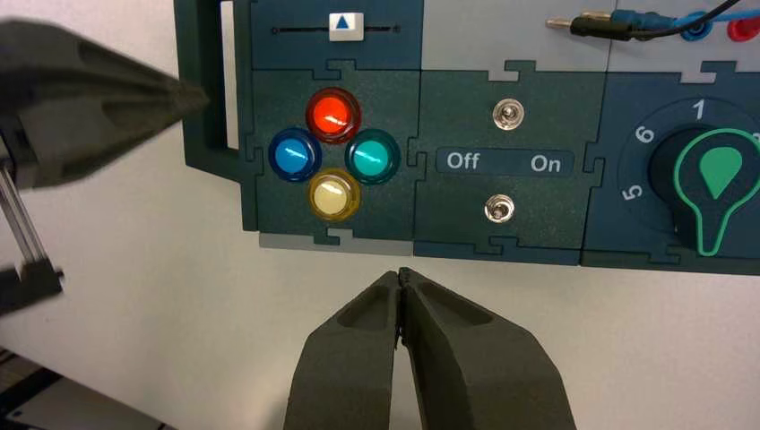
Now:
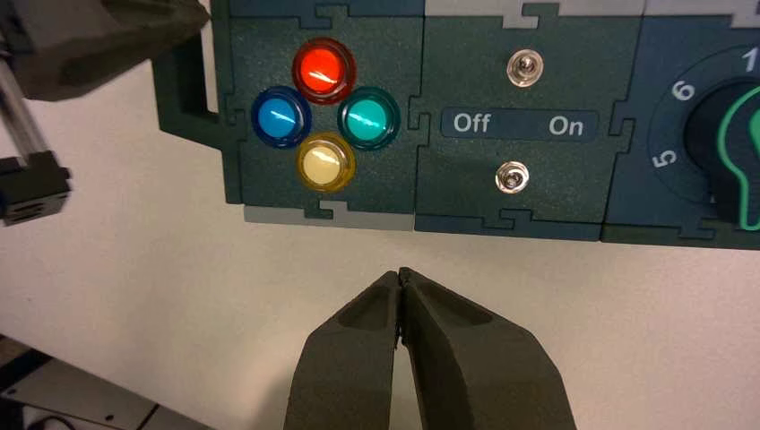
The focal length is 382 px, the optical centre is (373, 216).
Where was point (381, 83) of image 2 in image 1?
[383, 126]
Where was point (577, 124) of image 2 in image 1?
[555, 162]
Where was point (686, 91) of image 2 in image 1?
[647, 135]
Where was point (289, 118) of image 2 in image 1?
[302, 155]
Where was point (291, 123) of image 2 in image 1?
[304, 159]
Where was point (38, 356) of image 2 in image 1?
[47, 375]
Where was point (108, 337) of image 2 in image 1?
[120, 357]
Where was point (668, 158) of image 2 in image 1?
[635, 192]
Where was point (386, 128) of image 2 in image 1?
[388, 165]
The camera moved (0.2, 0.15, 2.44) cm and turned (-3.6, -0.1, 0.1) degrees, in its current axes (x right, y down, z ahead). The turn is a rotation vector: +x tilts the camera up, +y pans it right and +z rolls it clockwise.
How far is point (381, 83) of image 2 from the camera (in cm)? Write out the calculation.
Match in image 1: (383, 126)
Lens distortion: small
Corrected for the turn = (383, 126) rotated by (3.6, 0.1, -0.1) degrees = (384, 100)
Shift in y = 100 − 83 = 17 px
Pixels from centre = 100 − 216 = -116 px
Depth = (focal length × move down − pixels from centre × move ahead) ÷ shift = (382 × 0.15 − (-116) × 2.44) ÷ 17 = (57.3 − (-283.04)) ÷ 17 = 340.34 ÷ 17 = 20.0 cm
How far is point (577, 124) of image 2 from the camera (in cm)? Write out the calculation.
Match in image 1: (555, 162)
Lens distortion: small
Corrected for the turn = (555, 162) rotated by (3.6, 0.1, -0.1) degrees = (558, 137)
Shift in x = 558 − 577 = -19 px
Pixels from centre = 558 − 373 = 185 px
Depth = (focal length × move right − pixels from centre × move ahead) ÷ shift = (382 × 0.2 − 185 × 2.44) ÷ (-19) = (76.4 − 451.4) ÷ (-19) = -375 ÷ (-19) = 19.7 cm
